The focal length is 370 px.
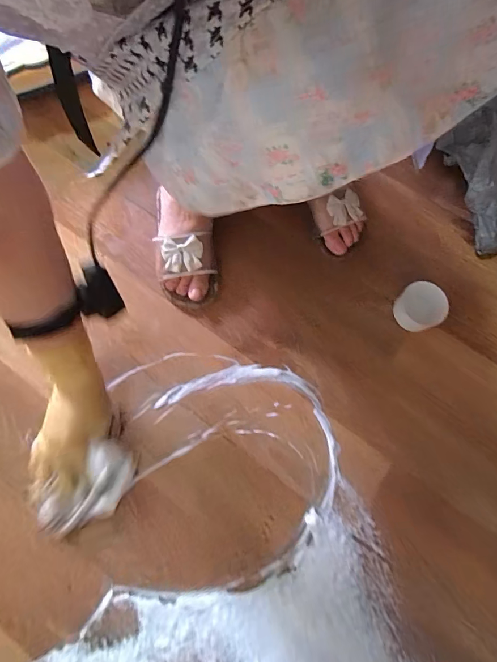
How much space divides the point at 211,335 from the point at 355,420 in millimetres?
235

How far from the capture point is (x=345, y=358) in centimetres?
53.0

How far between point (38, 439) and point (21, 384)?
0.090 m

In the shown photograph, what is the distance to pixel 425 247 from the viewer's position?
55.7 cm

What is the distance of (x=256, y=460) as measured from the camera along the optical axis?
0.510 m

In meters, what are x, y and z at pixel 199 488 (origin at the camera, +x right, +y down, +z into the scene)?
(-0.056, 0.192, 0.508)

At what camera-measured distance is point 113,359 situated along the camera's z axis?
1.789ft

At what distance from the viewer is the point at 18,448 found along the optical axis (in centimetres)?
53.8

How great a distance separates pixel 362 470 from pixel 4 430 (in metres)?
0.474

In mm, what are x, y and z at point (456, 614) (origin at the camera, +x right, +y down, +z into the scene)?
(249, 328, 460)

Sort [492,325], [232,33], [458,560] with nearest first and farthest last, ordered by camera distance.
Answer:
[232,33]
[458,560]
[492,325]

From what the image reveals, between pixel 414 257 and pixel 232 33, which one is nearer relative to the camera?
pixel 232 33

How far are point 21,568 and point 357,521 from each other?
0.401 meters

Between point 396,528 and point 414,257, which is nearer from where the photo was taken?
point 396,528

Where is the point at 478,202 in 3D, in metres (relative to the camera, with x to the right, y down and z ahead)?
(0.340, -0.189, 0.480)

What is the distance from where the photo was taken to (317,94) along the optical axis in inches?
7.31

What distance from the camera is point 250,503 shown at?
503 mm

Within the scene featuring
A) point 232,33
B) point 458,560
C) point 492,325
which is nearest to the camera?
point 232,33

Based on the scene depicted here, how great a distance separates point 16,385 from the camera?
556 mm

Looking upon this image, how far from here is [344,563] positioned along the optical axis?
47.4 centimetres

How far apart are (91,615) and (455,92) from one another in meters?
0.630

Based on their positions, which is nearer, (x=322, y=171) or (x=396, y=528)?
(x=322, y=171)

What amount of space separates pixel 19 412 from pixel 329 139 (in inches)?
21.12
